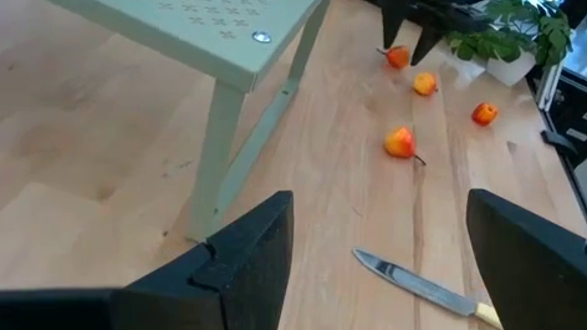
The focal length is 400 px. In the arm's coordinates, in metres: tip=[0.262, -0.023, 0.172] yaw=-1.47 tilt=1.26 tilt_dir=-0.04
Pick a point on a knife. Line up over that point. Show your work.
Knife: at (403, 278)
Going straight down, the gripper lands: below the picture
Gap right in the picture ≈ 0.112 m
Gap up in the picture ≈ 0.097 m
Picture right, in the arm's axes = (cos(yaw), sin(yaw)) = (cos(-1.47), sin(-1.47)) = (0.101, -0.995)
Picture up, in the arm's axes = (-sin(yaw), cos(yaw)) = (0.995, 0.101)
Move = gap right × picture right + gap up × picture up = 0.112 × (0.101, -0.995) + 0.097 × (0.995, 0.101) = (0.108, -0.102) m
Target = tip + move = (0.262, -0.023) + (0.108, -0.102) = (0.370, -0.125) m
Distance to move = √(0.108² + (-0.102)²) = 0.149 m
Lined up to begin with (within 0.02 m)? 0.149 ≥ 0.02, so no
